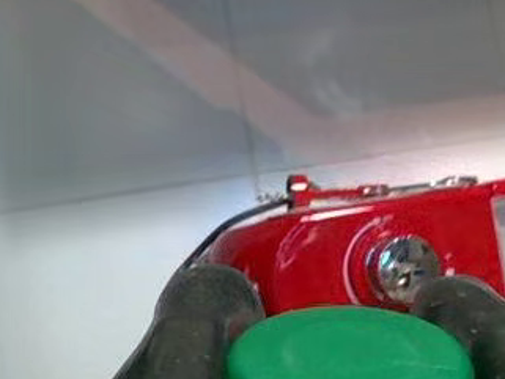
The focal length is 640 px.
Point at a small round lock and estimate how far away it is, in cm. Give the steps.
Pixel: (400, 264)
Edge pixels: (376, 292), (425, 243)
Size in the image = √((425 - 376)² + (292 - 243)²) = 69 px
Physical size ≈ 4.7 cm
Depth = focal length × physical size / size in the image = 640 × 4.7 / 69 = 43.6 cm
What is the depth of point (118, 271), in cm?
63.2
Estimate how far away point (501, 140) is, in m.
0.702
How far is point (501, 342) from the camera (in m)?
0.072
